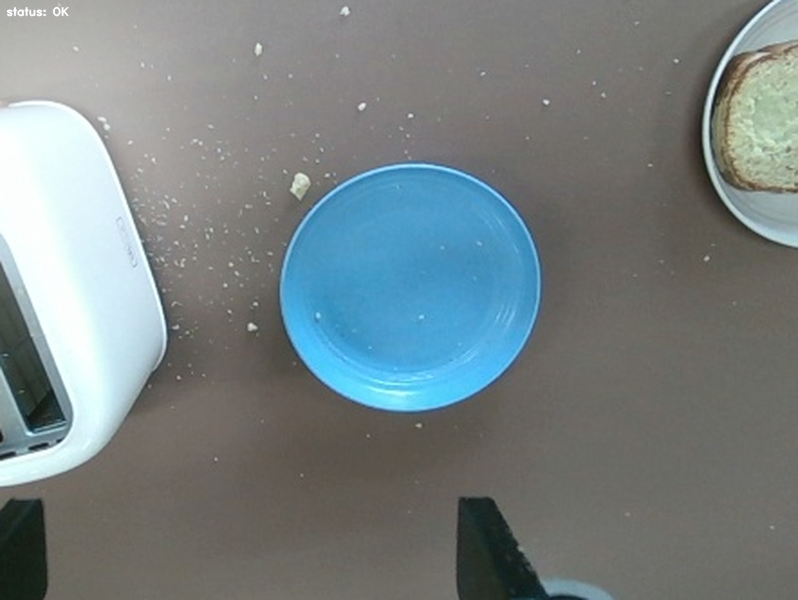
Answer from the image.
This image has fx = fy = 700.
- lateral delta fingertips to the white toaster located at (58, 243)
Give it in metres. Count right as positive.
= -0.127
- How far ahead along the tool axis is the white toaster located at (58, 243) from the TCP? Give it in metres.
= 0.241
